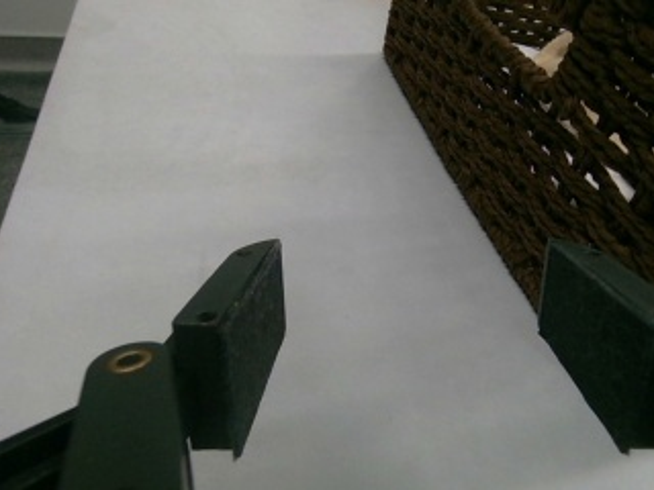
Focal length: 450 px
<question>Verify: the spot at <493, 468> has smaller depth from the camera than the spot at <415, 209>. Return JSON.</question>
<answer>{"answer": true}</answer>
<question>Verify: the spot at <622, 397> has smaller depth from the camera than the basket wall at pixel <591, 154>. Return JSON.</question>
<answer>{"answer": true}</answer>
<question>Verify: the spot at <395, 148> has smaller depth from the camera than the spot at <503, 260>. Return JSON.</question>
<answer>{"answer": false}</answer>
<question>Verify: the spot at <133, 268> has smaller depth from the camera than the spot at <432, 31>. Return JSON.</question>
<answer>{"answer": true}</answer>
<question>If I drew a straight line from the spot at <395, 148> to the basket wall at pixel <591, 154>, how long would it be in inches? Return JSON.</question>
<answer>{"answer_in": 4.8}</answer>
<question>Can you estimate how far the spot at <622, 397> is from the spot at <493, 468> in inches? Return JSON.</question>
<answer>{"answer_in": 3.6}</answer>
